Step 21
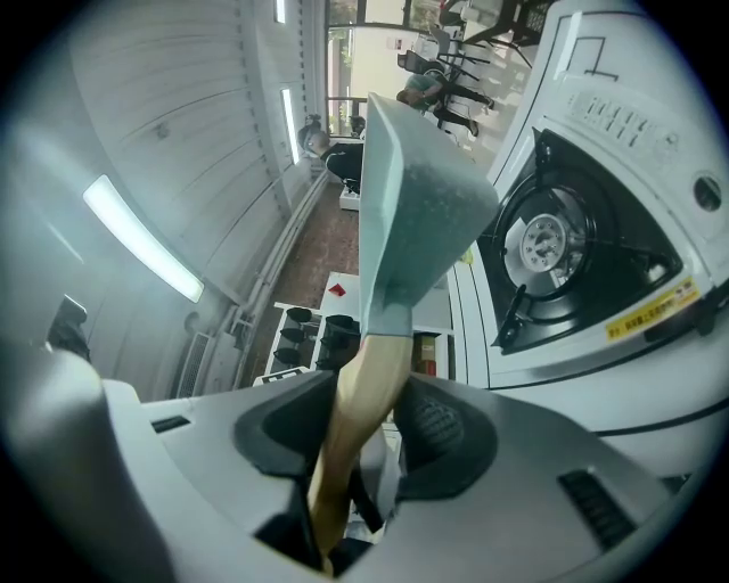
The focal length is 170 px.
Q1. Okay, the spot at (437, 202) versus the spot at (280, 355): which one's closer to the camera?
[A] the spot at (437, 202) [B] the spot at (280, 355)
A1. A

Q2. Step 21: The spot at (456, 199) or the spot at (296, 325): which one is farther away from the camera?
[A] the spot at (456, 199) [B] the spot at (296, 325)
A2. B

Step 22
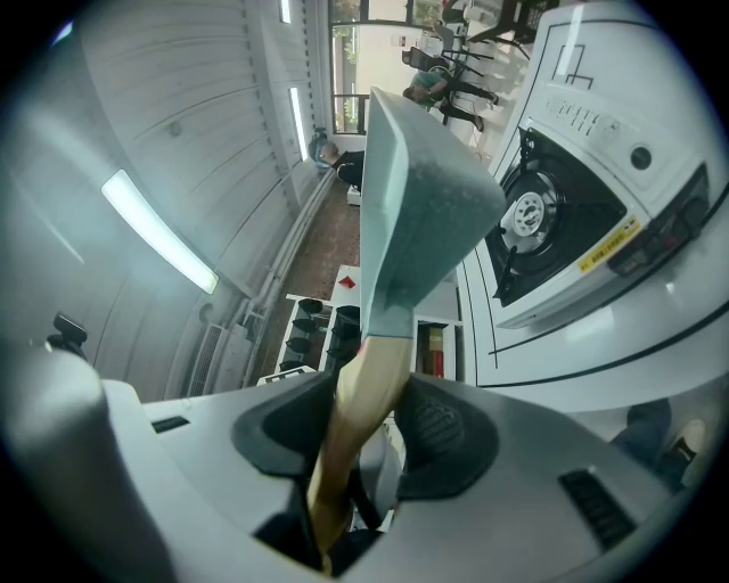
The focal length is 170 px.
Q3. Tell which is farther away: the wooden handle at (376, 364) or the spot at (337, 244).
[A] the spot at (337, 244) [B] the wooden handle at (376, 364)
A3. A

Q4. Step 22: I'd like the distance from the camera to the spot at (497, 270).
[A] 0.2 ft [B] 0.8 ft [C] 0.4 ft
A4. B

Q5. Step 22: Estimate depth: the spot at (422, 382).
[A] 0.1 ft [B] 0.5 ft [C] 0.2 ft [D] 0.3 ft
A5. D

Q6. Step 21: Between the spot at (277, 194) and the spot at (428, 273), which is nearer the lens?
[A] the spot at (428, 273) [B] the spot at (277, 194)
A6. A

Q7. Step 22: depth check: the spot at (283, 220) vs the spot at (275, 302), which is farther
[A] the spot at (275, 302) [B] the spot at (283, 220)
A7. B

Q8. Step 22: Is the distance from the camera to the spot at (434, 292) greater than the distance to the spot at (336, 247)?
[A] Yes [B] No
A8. B

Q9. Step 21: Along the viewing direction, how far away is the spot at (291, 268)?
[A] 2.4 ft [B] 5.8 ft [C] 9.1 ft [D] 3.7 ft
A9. C

